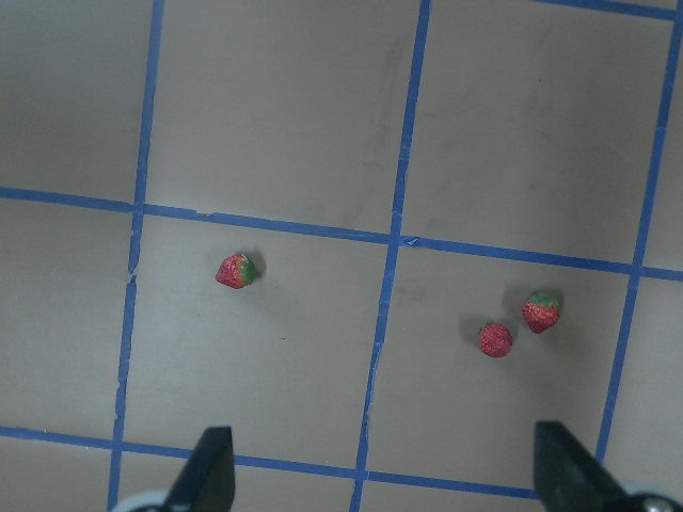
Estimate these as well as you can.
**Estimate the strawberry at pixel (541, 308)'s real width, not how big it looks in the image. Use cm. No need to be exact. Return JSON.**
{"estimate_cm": 3}

